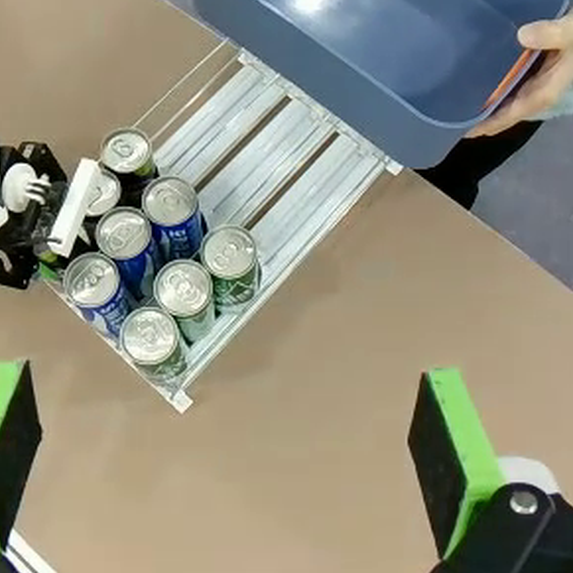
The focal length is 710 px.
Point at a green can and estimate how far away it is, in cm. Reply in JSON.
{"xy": [229, 251], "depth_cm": 63.3}
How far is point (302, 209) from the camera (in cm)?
79.1
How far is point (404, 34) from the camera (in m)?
0.62
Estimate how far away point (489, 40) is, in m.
0.61
